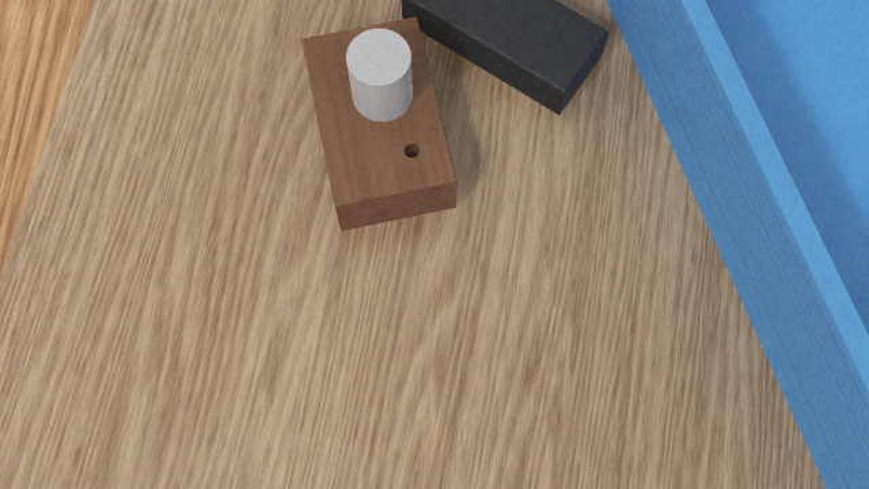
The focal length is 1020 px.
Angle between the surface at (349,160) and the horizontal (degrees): 0 deg
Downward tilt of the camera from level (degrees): 71 deg
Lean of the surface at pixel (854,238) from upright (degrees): 90 deg
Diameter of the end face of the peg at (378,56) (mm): 20 mm
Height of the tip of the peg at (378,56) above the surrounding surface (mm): 25 mm
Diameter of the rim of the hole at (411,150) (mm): 5 mm
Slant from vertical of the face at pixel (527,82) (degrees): 0 deg
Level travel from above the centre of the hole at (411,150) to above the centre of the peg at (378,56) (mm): 23 mm
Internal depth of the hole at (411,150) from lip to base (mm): 6 mm
